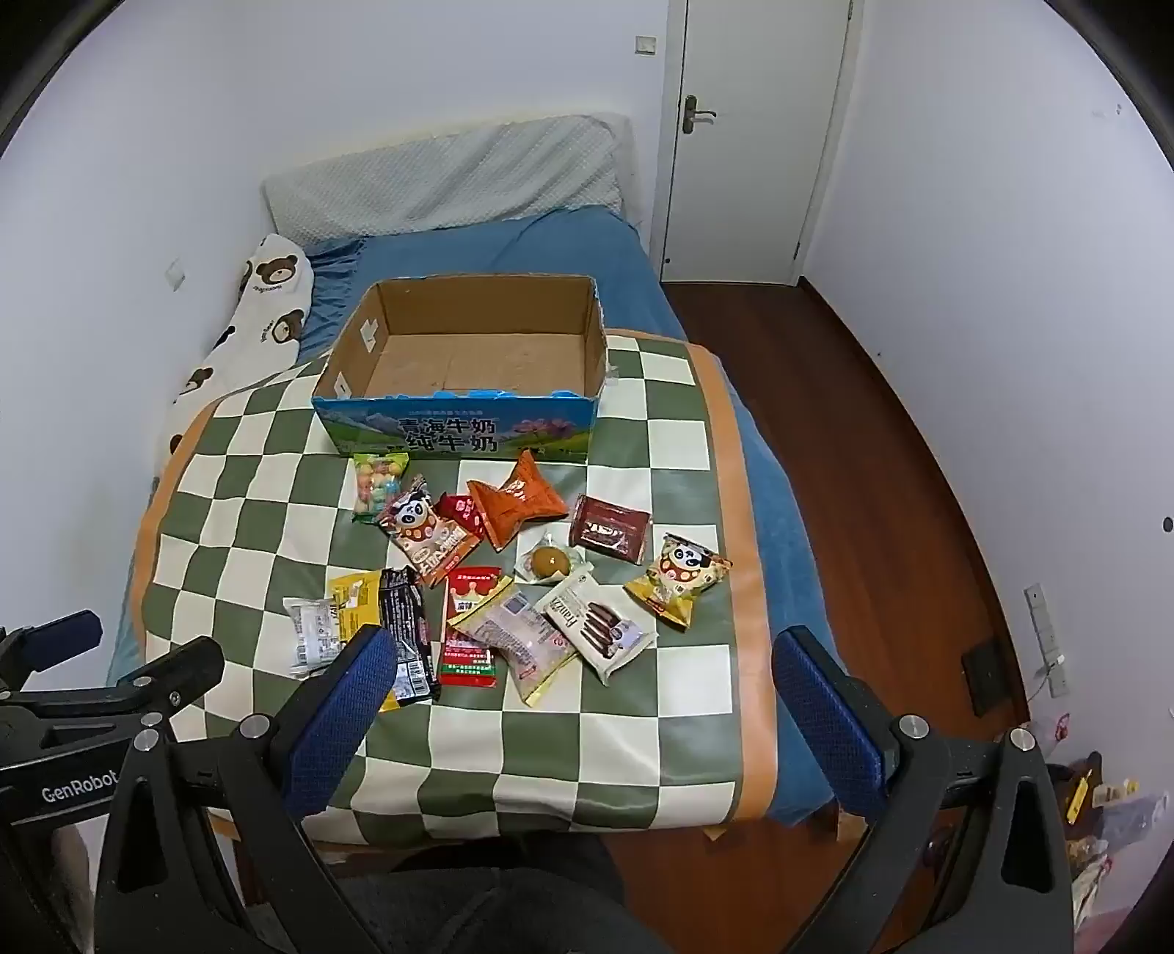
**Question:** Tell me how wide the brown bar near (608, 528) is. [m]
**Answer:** 0.061 meters

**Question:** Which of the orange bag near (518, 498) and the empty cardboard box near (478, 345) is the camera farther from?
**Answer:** the empty cardboard box

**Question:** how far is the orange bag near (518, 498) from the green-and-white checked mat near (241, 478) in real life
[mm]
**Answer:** 415 millimeters

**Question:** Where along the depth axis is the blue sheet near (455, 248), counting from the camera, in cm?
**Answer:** 138.0 centimeters

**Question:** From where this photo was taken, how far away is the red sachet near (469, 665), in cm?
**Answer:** 45.0 centimeters

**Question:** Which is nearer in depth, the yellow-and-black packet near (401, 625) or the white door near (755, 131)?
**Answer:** the yellow-and-black packet

